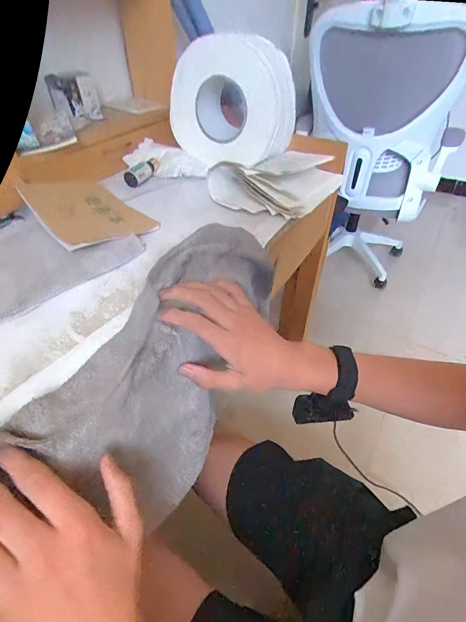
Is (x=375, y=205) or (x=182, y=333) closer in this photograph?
(x=182, y=333)

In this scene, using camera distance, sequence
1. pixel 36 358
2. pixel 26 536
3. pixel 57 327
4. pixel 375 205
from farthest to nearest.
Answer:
1. pixel 375 205
2. pixel 57 327
3. pixel 36 358
4. pixel 26 536

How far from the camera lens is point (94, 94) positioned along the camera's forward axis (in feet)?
2.00

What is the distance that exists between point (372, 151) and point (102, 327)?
3.736 feet

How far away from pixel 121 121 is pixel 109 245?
43.9cm

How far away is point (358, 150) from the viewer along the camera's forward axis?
1.15 m

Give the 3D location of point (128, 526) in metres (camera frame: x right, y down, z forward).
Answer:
(-0.079, 0.162, 0.244)

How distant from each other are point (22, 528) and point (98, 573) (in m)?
0.06

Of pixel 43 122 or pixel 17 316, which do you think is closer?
pixel 17 316

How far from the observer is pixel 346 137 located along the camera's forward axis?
3.598 feet

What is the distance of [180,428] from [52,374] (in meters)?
0.16

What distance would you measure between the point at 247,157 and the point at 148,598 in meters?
0.75

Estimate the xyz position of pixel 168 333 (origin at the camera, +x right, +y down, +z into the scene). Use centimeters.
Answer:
(-6.3, 2.2, 32.1)

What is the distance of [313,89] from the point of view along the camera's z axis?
107.9 centimetres

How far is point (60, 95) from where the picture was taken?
0.57m

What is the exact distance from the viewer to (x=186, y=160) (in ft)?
1.98

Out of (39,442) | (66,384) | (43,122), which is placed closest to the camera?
(39,442)

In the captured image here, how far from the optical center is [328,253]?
5.342 feet

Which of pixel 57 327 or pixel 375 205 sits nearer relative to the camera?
pixel 57 327

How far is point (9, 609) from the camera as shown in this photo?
18.6 cm

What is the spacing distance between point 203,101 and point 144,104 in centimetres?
20.9

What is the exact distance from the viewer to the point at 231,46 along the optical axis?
0.51 metres

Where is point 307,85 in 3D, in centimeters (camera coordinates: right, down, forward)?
(25.0, -75.0, 108.4)
